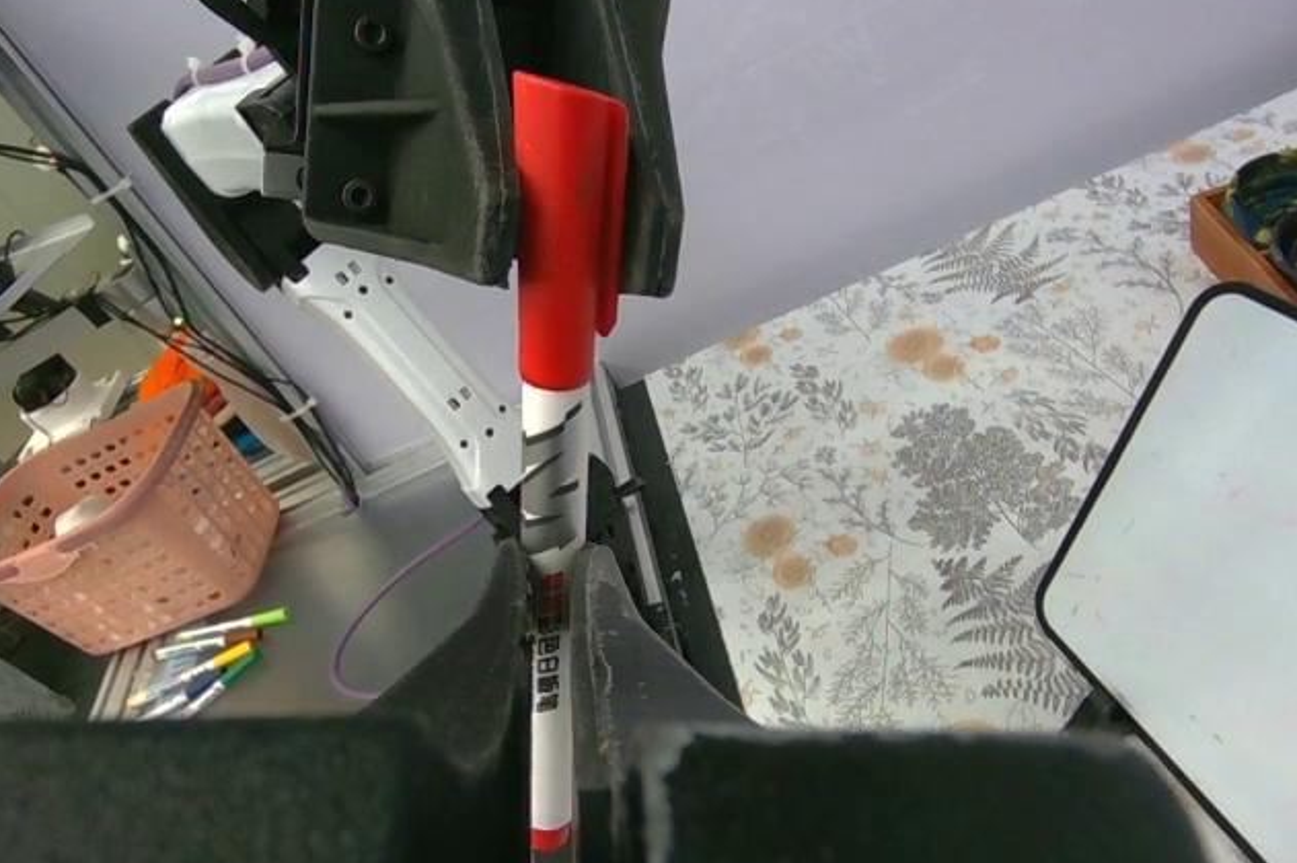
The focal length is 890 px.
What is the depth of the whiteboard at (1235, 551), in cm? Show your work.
True size ≈ 24.1 cm
Endpoints: (1235, 290), (1235, 831)
Size in pixels = 831 - 290 = 541 px
Distance from the camera = focal length * true size / size in pixels = 890 * 24.1 / 541 = 39.6 cm
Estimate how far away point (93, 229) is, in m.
0.763
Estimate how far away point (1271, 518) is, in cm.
37.5
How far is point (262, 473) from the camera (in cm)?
103.0
